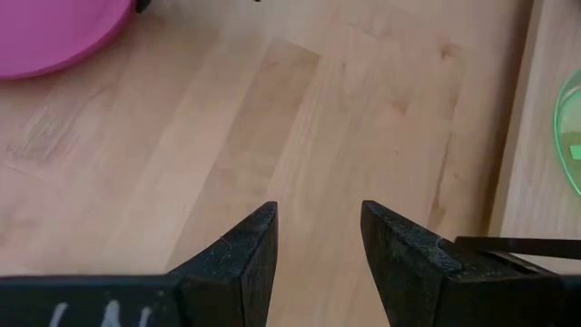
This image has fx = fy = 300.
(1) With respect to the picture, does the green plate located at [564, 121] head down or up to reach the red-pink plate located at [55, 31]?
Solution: up
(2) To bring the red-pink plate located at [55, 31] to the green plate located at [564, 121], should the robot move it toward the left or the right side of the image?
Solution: right
